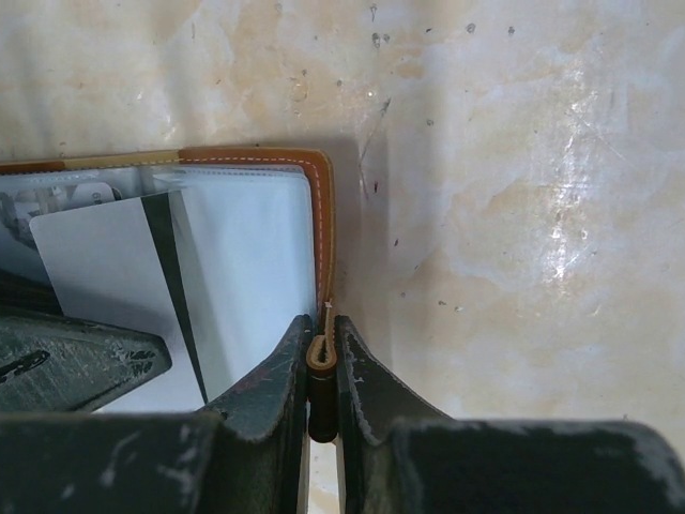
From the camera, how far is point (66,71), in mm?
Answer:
I'd estimate 149 mm.
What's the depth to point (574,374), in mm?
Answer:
150 mm from the camera.
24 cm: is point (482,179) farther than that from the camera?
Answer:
no
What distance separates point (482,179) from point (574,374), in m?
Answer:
It comes to 0.072 m.
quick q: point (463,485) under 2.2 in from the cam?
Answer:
yes
